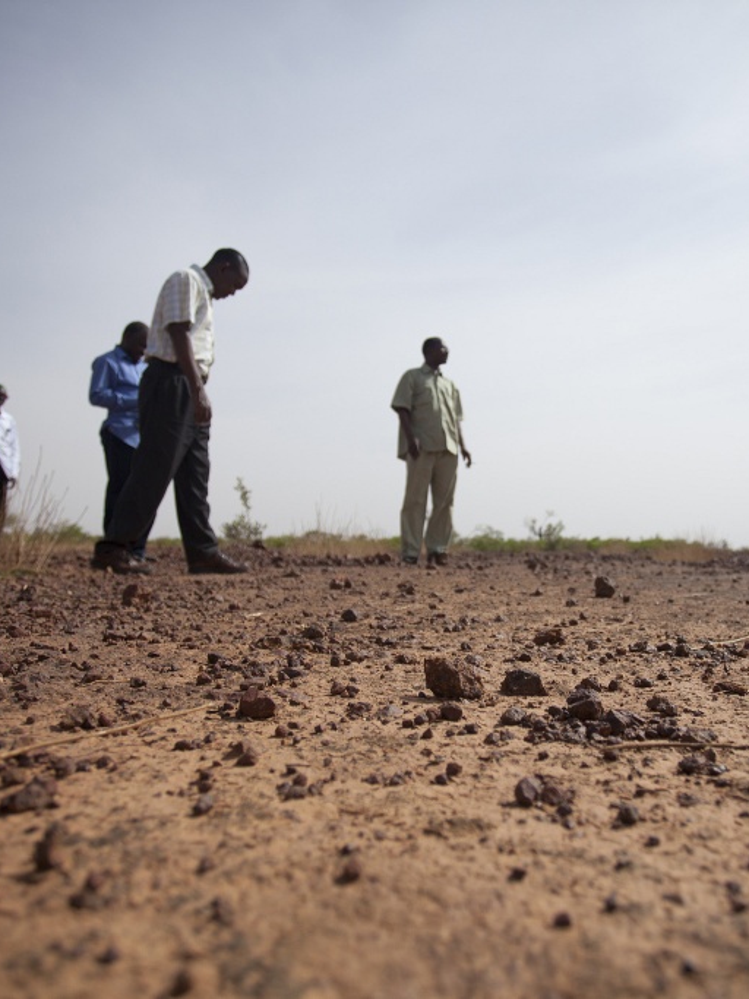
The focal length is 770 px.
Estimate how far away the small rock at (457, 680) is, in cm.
250.4
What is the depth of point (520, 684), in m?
2.56
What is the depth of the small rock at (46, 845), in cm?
136.0
